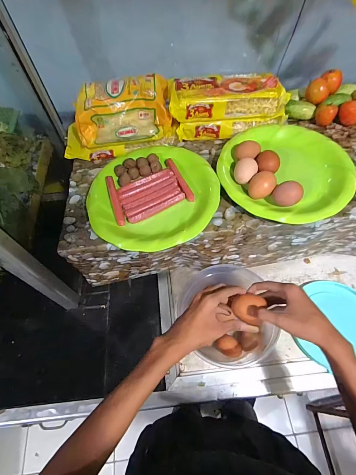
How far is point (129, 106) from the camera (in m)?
0.48
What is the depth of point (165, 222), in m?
0.46
